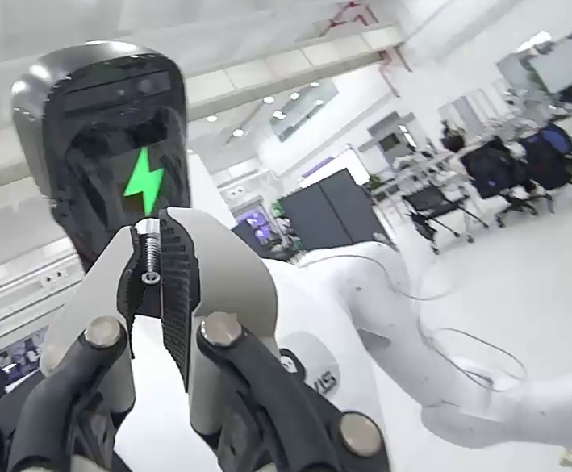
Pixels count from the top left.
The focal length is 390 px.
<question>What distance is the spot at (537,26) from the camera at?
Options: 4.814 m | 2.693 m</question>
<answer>4.814 m</answer>
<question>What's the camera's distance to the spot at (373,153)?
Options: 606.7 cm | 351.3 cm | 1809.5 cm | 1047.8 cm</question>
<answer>606.7 cm</answer>
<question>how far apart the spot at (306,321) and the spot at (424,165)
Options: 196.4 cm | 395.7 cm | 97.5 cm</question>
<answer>395.7 cm</answer>
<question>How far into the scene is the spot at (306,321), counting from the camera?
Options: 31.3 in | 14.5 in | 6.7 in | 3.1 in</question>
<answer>14.5 in</answer>
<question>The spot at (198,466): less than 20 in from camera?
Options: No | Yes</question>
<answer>Yes</answer>
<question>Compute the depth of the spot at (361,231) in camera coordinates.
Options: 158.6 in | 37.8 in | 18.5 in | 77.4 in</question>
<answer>158.6 in</answer>
